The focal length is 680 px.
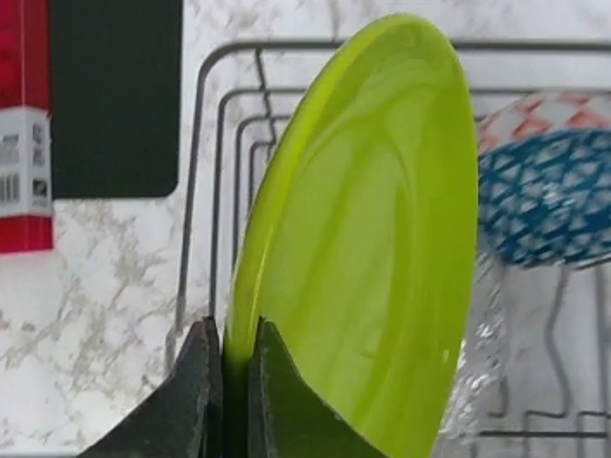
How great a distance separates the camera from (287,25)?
0.460 m

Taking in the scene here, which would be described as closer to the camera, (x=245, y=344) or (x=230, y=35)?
(x=245, y=344)

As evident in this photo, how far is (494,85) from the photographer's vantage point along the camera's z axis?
456mm

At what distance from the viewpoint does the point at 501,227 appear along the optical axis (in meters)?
0.354

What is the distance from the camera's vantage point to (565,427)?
16.27 inches

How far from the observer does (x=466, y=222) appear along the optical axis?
0.774 feet

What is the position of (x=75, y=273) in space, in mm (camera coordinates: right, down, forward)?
(-147, 29, 422)

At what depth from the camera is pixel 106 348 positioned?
41.3 cm

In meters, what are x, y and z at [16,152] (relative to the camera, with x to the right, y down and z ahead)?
(-0.185, -0.049, 0.421)

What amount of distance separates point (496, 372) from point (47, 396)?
27.7 cm

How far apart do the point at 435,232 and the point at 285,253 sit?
0.074 m

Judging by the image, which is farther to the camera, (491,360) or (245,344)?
(491,360)

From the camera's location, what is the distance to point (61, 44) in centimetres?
45.2

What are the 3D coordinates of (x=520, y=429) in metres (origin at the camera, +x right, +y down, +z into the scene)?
(0.128, 0.120, 0.412)

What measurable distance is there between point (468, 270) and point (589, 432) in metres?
0.232

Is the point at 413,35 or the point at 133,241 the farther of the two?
the point at 133,241

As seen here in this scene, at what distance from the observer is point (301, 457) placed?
0.254ft

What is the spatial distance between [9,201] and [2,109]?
62 mm

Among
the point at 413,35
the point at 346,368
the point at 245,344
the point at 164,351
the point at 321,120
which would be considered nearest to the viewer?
the point at 245,344

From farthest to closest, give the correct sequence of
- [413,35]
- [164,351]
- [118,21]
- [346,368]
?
[118,21], [164,351], [346,368], [413,35]

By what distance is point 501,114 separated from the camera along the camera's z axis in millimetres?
339

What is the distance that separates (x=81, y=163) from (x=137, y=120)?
46 mm
